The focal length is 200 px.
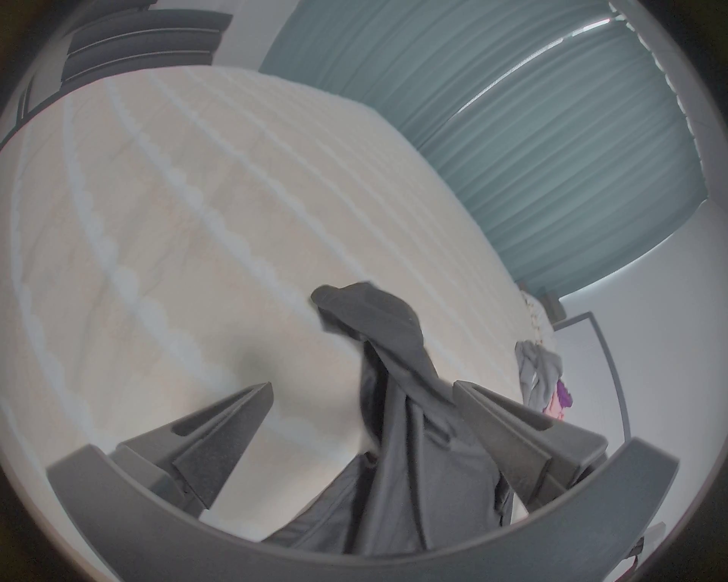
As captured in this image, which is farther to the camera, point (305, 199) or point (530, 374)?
point (530, 374)

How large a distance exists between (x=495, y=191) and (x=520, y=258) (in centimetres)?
58.5

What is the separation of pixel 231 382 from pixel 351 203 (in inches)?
9.28

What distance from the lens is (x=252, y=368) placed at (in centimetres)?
10.7

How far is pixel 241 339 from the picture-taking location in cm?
11.0

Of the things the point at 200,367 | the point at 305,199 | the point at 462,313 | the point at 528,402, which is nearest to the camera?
the point at 200,367

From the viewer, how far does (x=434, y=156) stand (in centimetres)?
114.3

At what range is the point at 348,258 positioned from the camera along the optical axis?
0.20 m

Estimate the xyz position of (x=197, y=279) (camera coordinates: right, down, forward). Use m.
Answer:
(-0.108, -0.007, 0.104)

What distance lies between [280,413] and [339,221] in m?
0.19

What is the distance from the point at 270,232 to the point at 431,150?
1.44 metres

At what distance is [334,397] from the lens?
0.13 m

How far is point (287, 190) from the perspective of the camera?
186mm

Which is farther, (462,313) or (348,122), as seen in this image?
(348,122)

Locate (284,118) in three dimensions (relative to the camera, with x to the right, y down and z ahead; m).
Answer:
(-0.132, -0.288, 0.248)

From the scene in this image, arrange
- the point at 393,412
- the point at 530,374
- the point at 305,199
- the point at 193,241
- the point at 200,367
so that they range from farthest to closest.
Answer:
the point at 530,374, the point at 305,199, the point at 393,412, the point at 193,241, the point at 200,367

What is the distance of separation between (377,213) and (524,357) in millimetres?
591

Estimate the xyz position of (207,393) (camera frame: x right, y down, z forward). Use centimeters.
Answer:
(-8.8, 5.8, 8.5)

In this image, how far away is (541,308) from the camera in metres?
1.00

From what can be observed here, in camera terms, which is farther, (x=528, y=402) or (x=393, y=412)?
(x=528, y=402)

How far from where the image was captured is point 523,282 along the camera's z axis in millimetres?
1403

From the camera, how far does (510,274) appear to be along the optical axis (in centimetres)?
141.9

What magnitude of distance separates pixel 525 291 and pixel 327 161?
1.81m
